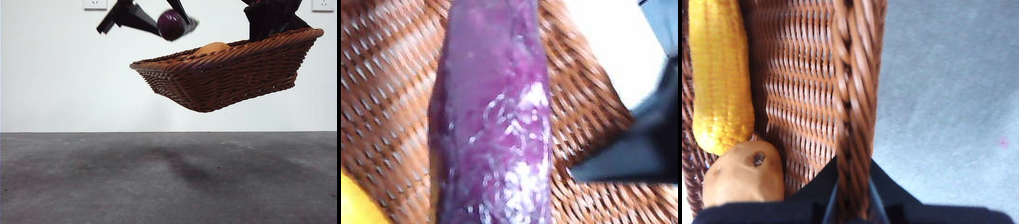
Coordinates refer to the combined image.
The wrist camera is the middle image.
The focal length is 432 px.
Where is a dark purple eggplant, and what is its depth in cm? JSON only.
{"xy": [494, 165], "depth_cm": 8.7}
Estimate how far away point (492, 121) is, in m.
0.088
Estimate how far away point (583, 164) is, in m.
0.238
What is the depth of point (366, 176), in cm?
22.5
